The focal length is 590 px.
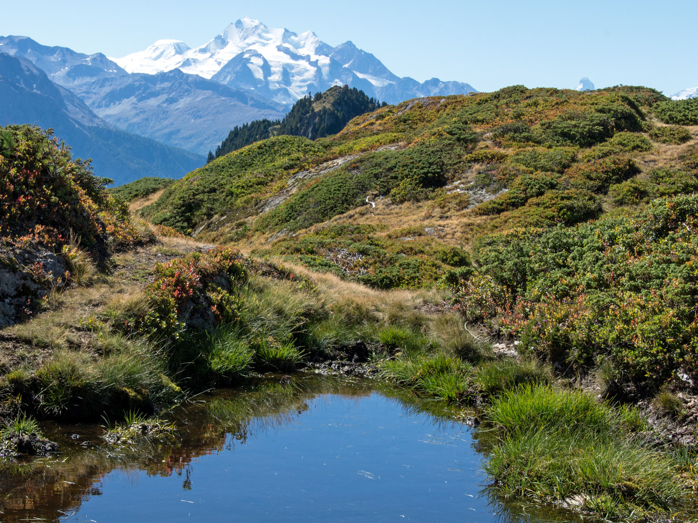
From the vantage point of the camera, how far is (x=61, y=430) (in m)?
8.16

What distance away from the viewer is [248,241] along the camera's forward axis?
110 ft

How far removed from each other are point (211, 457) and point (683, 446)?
21.7ft

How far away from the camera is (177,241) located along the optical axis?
16.2 meters

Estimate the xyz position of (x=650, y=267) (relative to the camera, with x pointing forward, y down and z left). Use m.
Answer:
(11.45, 0.11, -5.56)

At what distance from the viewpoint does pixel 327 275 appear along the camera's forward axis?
1865cm

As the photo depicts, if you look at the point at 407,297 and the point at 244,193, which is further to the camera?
the point at 244,193

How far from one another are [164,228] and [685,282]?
520 inches

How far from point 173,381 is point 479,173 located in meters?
26.9

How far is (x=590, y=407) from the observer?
917 centimetres

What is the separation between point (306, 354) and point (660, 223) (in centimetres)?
810

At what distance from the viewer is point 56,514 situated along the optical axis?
592 cm

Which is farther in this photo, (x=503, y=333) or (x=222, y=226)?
(x=222, y=226)

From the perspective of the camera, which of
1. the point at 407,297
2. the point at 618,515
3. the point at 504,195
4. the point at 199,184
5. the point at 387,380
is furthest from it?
the point at 199,184

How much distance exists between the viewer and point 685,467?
25.9 ft

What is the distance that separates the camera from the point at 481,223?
92.9 ft

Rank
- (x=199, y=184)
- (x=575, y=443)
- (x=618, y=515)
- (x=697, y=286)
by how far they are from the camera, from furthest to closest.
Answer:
(x=199, y=184) > (x=697, y=286) > (x=575, y=443) > (x=618, y=515)

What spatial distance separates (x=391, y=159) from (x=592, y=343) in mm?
28522

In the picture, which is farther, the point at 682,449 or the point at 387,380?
the point at 387,380

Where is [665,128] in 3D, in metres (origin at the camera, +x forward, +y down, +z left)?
(36.33, -7.79, -18.42)

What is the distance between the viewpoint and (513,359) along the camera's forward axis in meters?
12.0

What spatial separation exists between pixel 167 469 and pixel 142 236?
8.71m

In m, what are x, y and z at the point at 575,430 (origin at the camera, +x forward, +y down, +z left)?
(8.73, 2.43, -3.23)
